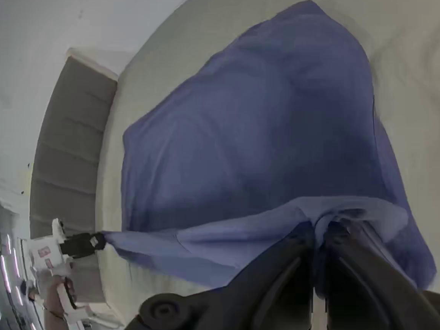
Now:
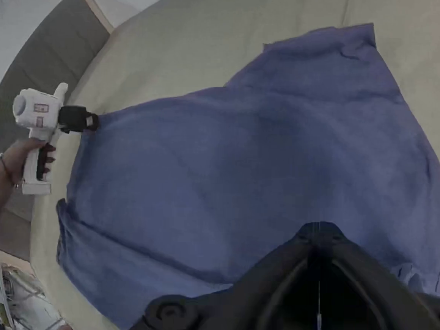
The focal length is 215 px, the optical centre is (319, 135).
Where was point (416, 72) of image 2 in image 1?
[380, 53]
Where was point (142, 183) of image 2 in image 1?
[174, 215]
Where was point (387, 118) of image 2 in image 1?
[352, 116]
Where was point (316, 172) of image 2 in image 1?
[294, 183]
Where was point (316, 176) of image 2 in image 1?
[295, 187]
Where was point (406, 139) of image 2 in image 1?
[372, 135]
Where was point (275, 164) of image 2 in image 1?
[263, 181]
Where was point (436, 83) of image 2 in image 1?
[403, 60]
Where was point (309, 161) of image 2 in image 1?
[288, 174]
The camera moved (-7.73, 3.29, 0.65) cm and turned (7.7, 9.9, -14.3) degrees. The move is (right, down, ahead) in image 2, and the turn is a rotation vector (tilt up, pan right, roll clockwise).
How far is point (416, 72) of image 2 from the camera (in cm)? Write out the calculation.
In image 1: (380, 53)
Lens distortion: too large to triangulate
Depth: about 25.4 cm
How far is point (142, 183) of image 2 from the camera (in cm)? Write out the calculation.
In image 1: (174, 215)
Lens distortion: too large to triangulate
Depth: about 22.1 cm
